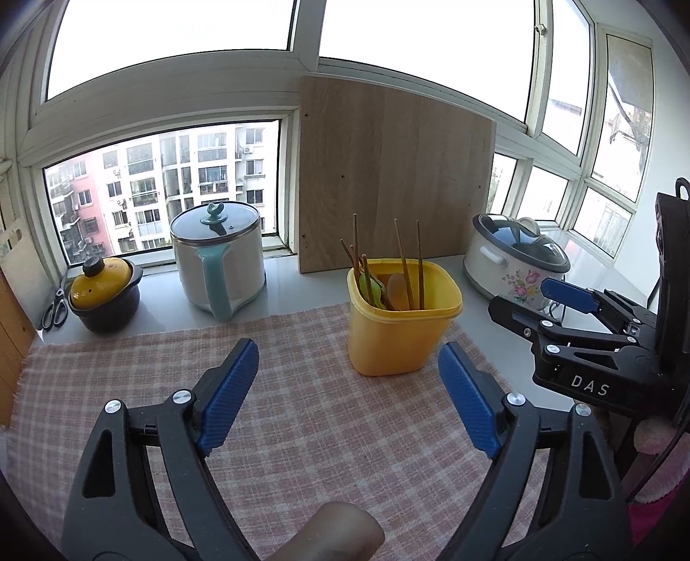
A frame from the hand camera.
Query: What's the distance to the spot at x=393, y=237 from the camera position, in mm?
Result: 622 millimeters
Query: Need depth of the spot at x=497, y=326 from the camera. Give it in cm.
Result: 48.7 centimeters
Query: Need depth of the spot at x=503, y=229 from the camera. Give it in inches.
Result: 21.5 inches
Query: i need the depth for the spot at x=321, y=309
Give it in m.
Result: 0.481 meters
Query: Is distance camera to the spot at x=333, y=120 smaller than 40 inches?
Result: yes
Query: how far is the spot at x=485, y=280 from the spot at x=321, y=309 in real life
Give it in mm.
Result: 361 millimeters
